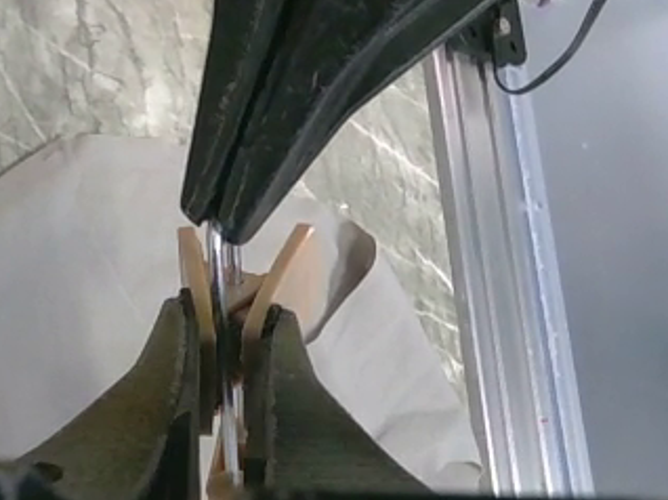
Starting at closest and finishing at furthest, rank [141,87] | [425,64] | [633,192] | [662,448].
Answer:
[141,87]
[425,64]
[662,448]
[633,192]

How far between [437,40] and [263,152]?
42mm

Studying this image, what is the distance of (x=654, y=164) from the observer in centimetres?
61.7

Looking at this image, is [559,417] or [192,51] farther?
[559,417]

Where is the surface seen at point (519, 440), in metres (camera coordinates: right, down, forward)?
(0.095, 0.098, 0.433)

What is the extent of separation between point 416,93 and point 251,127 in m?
0.321

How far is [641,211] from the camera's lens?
586 mm

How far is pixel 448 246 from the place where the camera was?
0.424 m

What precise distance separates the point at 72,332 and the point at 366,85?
165mm

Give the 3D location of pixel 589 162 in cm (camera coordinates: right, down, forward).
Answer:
(16.5, -5.7, 54.6)

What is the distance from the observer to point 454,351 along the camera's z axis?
0.411m

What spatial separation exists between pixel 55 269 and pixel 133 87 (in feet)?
0.261

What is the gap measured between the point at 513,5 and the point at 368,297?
225 mm

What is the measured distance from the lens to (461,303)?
0.421 meters

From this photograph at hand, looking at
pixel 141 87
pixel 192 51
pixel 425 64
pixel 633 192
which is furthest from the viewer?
pixel 633 192

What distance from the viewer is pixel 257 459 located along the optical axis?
0.274 feet

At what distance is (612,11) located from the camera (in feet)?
2.050

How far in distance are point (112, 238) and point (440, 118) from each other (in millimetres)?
216

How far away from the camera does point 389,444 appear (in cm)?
35.9

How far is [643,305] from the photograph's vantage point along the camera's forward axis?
1.829ft

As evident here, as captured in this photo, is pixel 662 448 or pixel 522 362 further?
pixel 662 448

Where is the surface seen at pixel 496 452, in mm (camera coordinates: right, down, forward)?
(80, 100, 417)

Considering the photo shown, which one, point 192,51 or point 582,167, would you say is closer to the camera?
point 192,51
